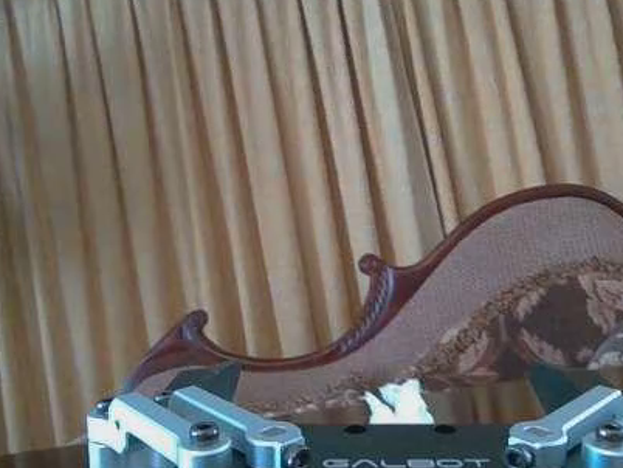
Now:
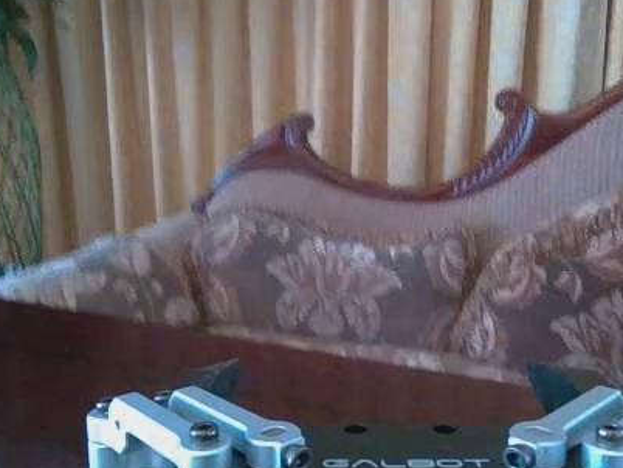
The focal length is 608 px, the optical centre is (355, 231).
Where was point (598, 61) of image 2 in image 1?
[436, 221]
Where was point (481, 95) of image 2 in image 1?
[349, 268]
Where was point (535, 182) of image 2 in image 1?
[407, 324]
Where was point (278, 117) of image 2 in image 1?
[172, 321]
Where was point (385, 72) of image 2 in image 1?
[263, 265]
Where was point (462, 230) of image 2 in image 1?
[356, 379]
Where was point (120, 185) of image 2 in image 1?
[15, 425]
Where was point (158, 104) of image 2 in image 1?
[51, 335]
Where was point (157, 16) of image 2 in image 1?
[43, 255]
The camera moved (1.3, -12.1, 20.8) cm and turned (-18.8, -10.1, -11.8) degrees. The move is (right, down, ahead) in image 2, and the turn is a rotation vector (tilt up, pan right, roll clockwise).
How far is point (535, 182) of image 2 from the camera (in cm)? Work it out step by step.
In image 1: (407, 324)
Lens distortion: small
Corrected for the turn = (407, 324) rotated by (18.8, 10.1, 11.8) degrees = (518, 144)
Shift in y = 144 - 182 = -38 px
Pixels from centre = 144 - 231 = -87 px
Depth = (focal length · move down - pixels from centre · move ahead) / shift = (608 · (-12.1) - (-87) · 20.8) / (-38) = (-7356.8 - (-1809.6)) / (-38) = -5547.2 / (-38) = 146.0 cm
